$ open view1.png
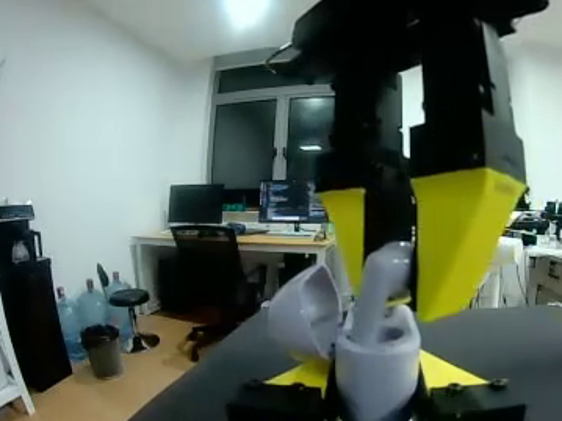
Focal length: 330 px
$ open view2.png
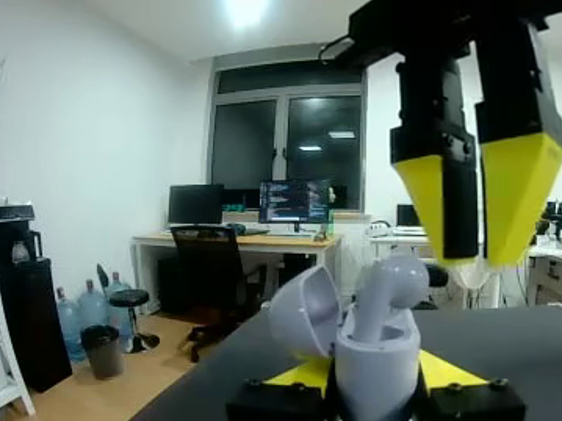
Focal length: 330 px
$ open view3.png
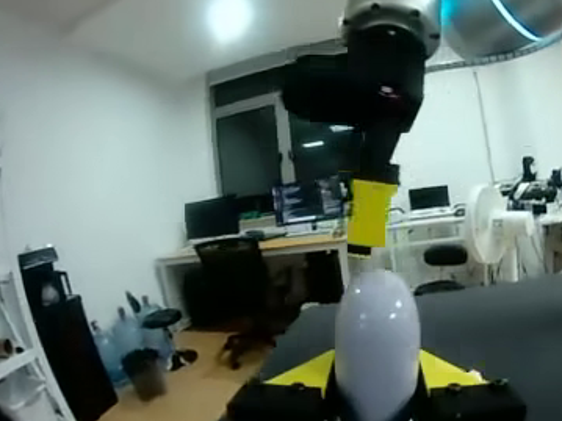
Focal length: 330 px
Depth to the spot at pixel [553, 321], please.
0.38 meters
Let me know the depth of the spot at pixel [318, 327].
0.64 meters
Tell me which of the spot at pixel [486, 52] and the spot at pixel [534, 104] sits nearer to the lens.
the spot at pixel [486, 52]
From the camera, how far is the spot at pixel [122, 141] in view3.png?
2.52 meters
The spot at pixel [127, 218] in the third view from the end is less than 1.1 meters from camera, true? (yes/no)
no
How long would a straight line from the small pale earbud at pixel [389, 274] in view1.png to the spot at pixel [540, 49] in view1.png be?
3.37 meters
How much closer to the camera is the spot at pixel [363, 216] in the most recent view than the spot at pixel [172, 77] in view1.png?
2.80 meters
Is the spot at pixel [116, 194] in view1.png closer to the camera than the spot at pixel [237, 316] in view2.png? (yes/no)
no
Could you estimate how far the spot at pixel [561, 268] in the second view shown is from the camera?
1.12 meters
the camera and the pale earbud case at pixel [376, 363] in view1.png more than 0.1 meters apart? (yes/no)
no
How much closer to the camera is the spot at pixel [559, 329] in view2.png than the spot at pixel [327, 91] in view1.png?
2.65 meters
